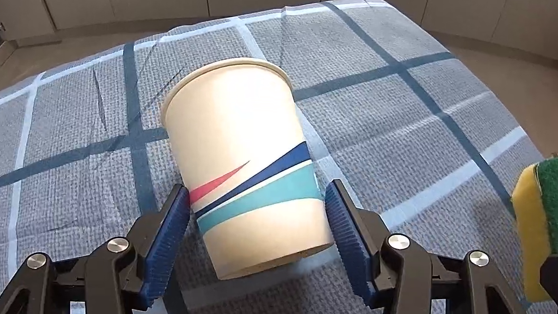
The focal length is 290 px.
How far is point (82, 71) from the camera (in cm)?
22.9
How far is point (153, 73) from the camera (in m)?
0.222
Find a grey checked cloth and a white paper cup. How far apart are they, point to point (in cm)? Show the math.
Grey checked cloth: pixel (51, 165), depth ~ 16.7 cm
White paper cup: pixel (230, 122), depth ~ 11.7 cm
Difference across the image ~ 13.6 cm
Depth difference = 16.7 - 11.7 = 5.0 cm
Distance = sqrt(difference across the image**2 + depth difference**2) = sqrt(13.6**2 + 5.0**2) = 14.5 cm
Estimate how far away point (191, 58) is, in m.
0.234
